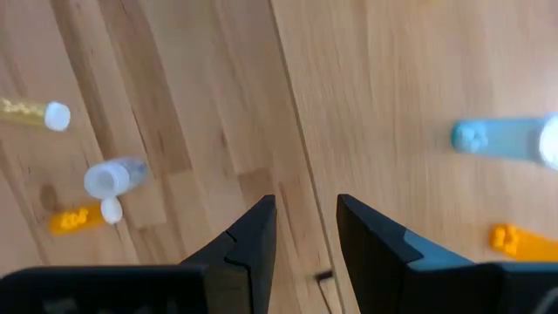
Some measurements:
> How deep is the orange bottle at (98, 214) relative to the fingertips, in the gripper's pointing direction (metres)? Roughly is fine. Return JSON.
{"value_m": 0.17}
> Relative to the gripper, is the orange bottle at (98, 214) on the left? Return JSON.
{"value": true}
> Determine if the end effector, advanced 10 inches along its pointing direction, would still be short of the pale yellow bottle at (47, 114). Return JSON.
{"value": false}
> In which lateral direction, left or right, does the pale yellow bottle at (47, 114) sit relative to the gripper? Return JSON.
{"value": "left"}
